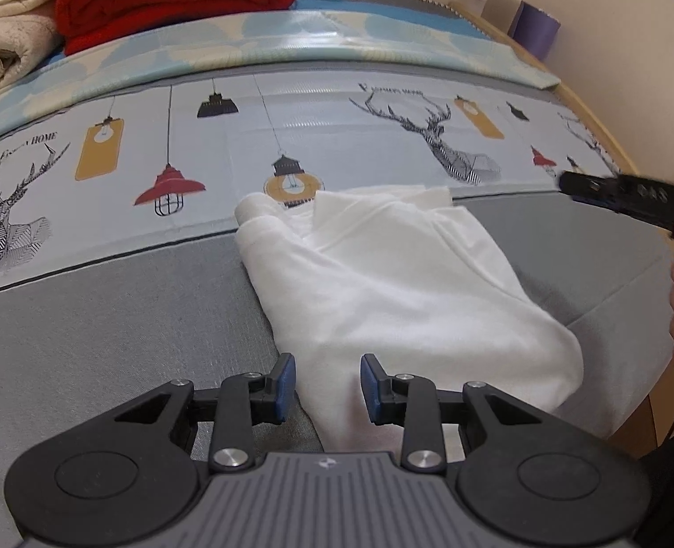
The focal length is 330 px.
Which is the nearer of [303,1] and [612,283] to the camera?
[612,283]

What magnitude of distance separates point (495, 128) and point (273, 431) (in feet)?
1.961

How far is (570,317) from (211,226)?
0.434 metres

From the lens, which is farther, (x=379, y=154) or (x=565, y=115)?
(x=565, y=115)

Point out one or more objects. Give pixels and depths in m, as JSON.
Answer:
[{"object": "deer-printed mat", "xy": [249, 132], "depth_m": 0.382}, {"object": "grey mat", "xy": [116, 318], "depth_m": 0.241}]

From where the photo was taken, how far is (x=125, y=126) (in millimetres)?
353

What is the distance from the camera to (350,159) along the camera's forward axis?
0.388 m

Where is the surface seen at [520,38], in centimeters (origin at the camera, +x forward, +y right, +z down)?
(97.2, 78.5, -100.8)

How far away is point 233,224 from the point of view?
0.311 meters

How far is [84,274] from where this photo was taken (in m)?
0.251

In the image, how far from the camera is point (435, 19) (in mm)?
862

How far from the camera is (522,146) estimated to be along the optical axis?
1.698ft

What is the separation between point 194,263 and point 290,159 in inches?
6.68

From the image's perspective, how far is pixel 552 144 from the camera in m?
0.566

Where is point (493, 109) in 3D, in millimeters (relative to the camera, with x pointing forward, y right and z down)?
(565, 324, -340)

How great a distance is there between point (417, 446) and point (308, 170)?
1.126 feet

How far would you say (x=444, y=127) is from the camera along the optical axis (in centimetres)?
47.6

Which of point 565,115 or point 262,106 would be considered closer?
point 262,106
